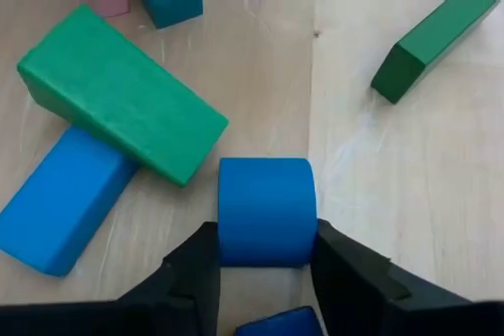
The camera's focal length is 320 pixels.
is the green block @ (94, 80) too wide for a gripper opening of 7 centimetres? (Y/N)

N

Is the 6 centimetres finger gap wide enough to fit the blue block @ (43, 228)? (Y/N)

Y

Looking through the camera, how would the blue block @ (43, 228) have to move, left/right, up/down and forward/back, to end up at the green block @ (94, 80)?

Right by 1.6 centimetres; up by 4.5 centimetres; back by 0.0 centimetres

